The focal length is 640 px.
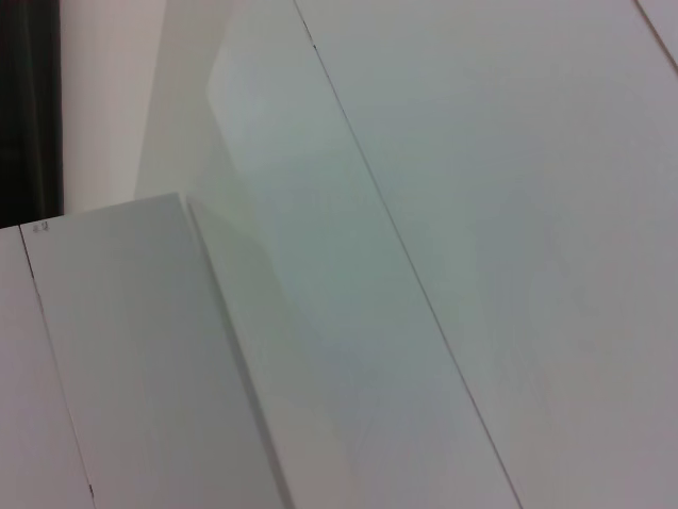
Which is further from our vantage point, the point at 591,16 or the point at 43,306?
the point at 43,306

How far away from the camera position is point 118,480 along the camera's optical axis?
1322 millimetres

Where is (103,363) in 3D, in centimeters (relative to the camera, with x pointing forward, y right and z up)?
(140.7, -50.7, -23.6)

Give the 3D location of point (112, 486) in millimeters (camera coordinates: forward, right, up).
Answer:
(1316, -457, -467)

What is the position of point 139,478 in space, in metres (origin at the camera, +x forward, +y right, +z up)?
(1.333, -0.407, -0.458)

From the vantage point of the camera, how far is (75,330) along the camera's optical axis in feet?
4.661

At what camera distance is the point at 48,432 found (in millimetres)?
1329

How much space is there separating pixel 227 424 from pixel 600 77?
117.2cm

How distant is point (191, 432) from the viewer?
4.553ft

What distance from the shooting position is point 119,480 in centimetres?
132.3

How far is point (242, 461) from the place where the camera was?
138.5 centimetres

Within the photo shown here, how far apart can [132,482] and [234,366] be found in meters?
0.310

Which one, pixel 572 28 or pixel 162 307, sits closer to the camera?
pixel 572 28

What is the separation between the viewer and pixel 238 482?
1367 mm

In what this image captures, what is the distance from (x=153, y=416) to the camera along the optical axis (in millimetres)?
1386

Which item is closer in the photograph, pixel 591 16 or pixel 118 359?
pixel 591 16

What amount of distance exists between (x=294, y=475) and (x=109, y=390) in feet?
1.424

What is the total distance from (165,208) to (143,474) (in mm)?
613

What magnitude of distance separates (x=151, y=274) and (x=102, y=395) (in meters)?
0.290

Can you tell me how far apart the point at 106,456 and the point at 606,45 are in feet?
4.100

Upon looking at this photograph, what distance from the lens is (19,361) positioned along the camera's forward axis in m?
1.371
